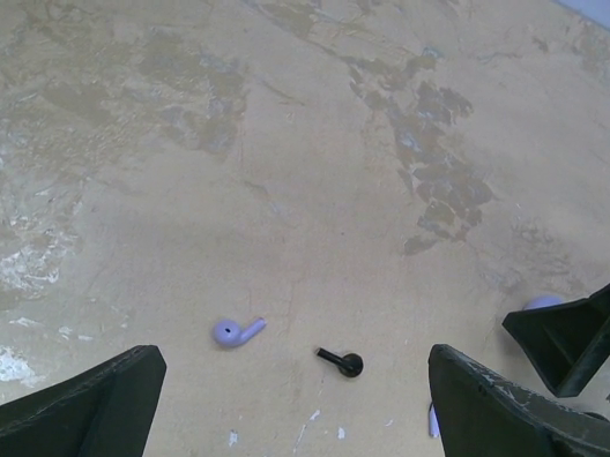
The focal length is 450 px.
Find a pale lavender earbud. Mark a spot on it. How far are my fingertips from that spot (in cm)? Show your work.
Where the fingertips would meet: at (290, 356), depth ≈ 14.8 cm
Pale lavender earbud: at (229, 335), depth ≈ 26.9 cm
Ahead = object depth − fingertip depth = 26.9 − 14.8 = 12.1 cm
Right of the fingertips ≈ -4.3 cm
Down from the fingertips ≈ 0.8 cm
Straight-line distance = √(ahead² + right² + down²) = √(12.1² + (-4.3)² + 0.8²) = 12.9 cm
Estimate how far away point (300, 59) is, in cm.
34.5
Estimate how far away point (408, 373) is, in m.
0.322
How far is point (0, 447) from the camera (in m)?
0.072
